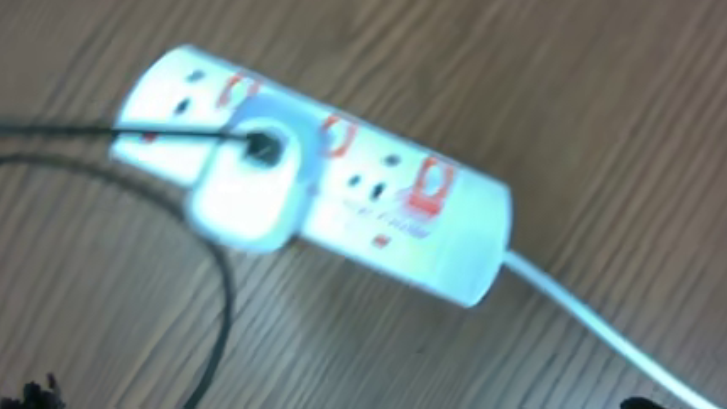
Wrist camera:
**which one closer to camera, the spot at [563, 313] or the spot at [218, 198]?**
The spot at [218, 198].

**For this image, determine the depth of the socket at pixel [381, 217].**
276 millimetres.

**What distance separates the spot at [489, 12] from the camera?**
308 millimetres.

**Depth to the spot at [142, 127], please.**
276 millimetres.

**I want to know how far the spot at [523, 225] is from the camera.**
304 millimetres.

